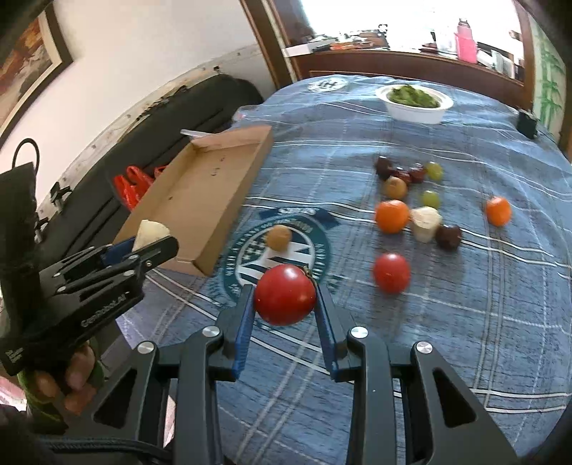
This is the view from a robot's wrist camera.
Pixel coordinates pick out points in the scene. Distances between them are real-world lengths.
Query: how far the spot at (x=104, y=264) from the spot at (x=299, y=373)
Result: Around 187 mm
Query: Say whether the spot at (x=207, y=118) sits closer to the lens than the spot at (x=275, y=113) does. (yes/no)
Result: No
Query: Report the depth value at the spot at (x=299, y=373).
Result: Around 150 mm
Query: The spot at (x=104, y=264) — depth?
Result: Around 143 mm
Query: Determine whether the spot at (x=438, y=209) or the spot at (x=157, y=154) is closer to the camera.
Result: The spot at (x=438, y=209)
